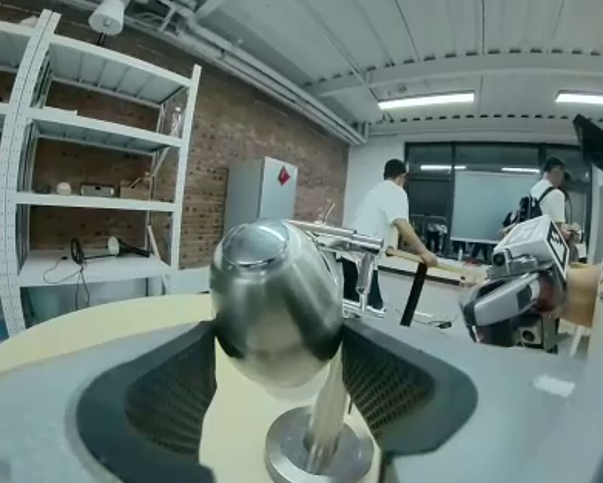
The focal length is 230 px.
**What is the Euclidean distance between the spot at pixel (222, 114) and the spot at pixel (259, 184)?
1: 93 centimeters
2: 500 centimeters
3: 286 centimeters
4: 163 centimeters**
1

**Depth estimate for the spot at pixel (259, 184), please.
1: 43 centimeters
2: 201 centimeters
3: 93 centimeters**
2

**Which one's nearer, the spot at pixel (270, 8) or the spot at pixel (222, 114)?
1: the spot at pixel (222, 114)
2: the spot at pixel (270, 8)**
2

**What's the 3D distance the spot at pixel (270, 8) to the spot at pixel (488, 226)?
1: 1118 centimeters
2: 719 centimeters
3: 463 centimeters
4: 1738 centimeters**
3

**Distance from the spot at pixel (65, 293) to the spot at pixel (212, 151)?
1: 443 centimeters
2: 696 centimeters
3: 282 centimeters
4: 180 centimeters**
4

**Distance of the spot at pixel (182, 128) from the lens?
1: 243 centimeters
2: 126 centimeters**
2

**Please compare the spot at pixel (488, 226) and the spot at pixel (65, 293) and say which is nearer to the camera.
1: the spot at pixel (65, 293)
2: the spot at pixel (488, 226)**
1

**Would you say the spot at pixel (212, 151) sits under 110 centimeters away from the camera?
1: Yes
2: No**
2

